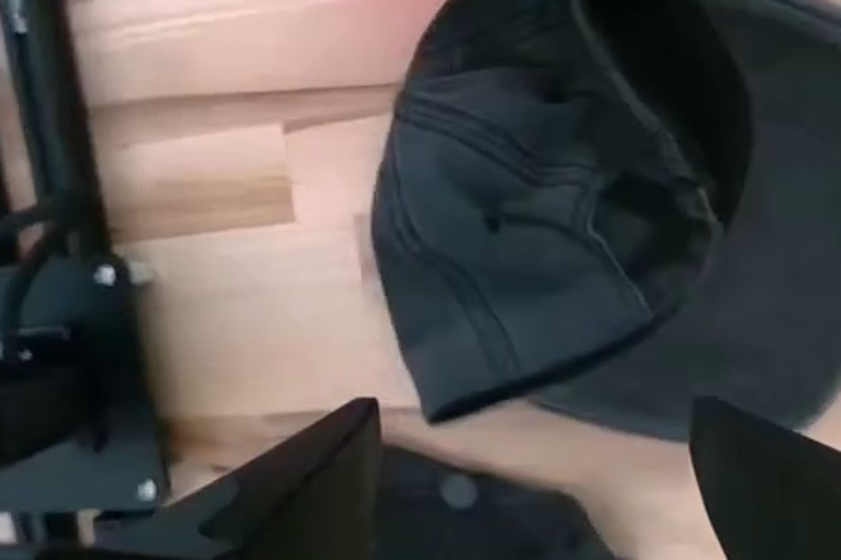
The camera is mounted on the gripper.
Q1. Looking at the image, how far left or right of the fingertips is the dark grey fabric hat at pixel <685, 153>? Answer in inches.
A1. right 2.4 inches

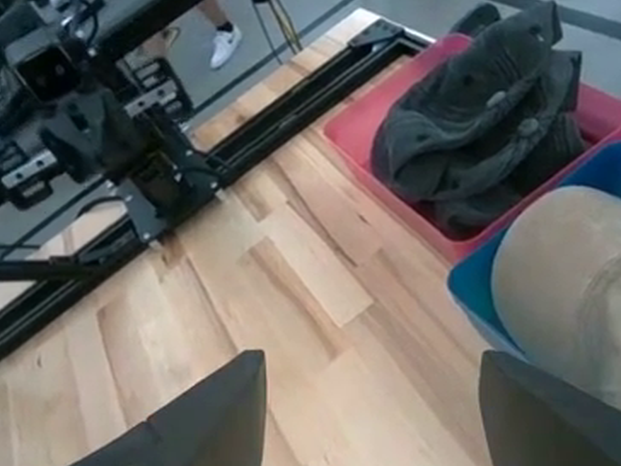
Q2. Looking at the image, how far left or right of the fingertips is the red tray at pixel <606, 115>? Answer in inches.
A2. right 8.7 inches

